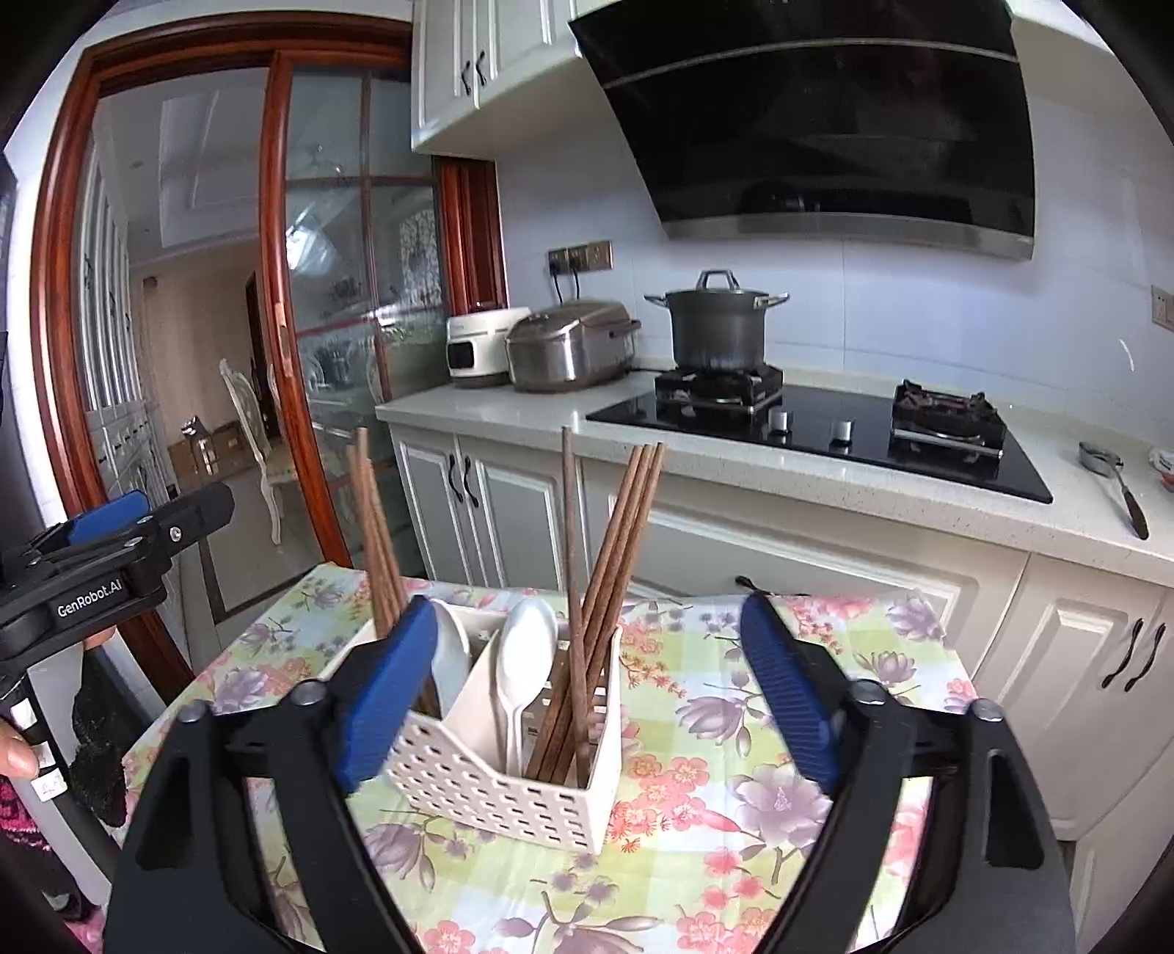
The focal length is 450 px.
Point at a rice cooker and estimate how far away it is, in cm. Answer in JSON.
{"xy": [570, 343], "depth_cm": 104.6}
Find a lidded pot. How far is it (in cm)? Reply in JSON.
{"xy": [717, 322], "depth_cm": 77.7}
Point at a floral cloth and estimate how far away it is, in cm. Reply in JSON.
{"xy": [735, 820], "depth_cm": 23.5}
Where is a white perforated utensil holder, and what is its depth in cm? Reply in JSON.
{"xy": [505, 784], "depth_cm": 19.6}
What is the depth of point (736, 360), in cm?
80.1
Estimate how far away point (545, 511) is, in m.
0.939
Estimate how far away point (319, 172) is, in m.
1.008
